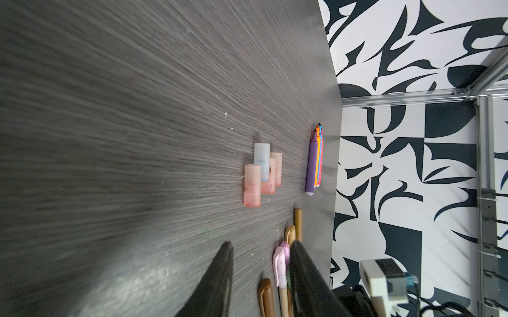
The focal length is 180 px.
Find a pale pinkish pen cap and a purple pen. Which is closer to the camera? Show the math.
Pale pinkish pen cap: pixel (279, 261), depth ≈ 23.1 cm
Purple pen: pixel (313, 149), depth ≈ 35.5 cm
Comparison: 23.1 < 35.5
Closer to the camera: pale pinkish pen cap
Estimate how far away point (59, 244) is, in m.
0.067
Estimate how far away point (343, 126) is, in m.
0.837
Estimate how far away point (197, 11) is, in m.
0.115
